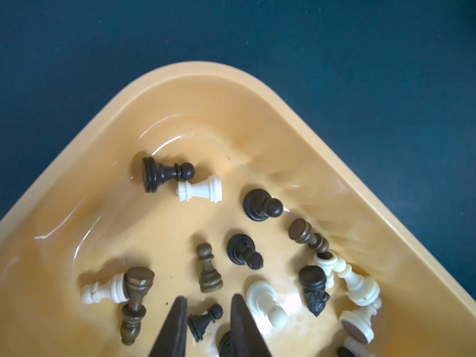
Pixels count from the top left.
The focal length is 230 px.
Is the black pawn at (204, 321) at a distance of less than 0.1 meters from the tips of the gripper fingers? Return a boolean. true
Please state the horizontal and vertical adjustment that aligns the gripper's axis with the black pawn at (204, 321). left 0.003 meters / down 0.053 meters
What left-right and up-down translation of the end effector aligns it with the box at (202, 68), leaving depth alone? left 0.003 meters / up 0.085 meters
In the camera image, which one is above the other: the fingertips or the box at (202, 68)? the box at (202, 68)
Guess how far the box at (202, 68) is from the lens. 0.095 meters
